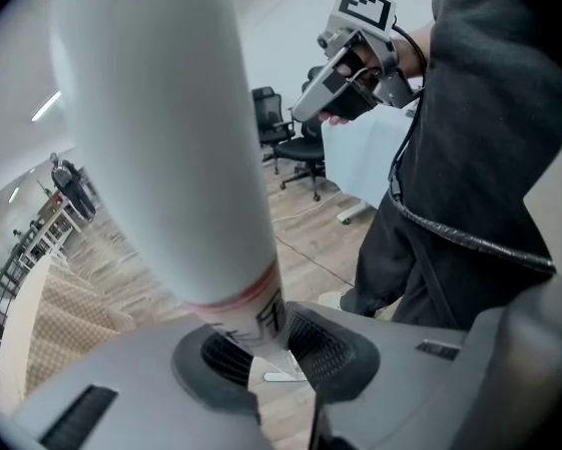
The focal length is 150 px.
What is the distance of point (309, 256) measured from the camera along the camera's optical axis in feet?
3.280

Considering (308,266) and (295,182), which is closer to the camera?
(308,266)

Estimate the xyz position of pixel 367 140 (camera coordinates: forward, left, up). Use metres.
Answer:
(0.689, -0.456, 0.442)

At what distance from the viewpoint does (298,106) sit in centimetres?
16.4

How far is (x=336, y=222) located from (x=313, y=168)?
0.631 meters

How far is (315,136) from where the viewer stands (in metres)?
1.418

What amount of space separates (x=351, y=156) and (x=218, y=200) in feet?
3.200

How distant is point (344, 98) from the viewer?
0.162 m

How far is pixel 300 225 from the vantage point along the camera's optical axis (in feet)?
3.966

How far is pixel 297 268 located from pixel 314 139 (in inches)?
50.58

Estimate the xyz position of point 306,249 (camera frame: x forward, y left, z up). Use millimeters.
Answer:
(1040, -175, -167)

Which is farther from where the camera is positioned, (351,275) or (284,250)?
(284,250)

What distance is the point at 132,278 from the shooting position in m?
0.936

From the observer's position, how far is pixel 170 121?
26 mm

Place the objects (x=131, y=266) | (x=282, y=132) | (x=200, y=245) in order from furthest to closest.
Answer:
(x=282, y=132) → (x=131, y=266) → (x=200, y=245)

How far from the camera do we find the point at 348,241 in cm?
105.3

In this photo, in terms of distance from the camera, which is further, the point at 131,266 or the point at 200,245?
the point at 131,266

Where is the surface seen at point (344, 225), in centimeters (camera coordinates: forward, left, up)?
(116.4, -50.2, 0.1)

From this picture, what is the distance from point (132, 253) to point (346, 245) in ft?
6.541

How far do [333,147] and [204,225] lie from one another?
1031mm

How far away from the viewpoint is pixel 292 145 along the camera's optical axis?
1380 mm

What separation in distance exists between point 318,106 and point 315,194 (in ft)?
4.254

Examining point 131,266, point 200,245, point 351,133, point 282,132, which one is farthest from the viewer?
point 282,132
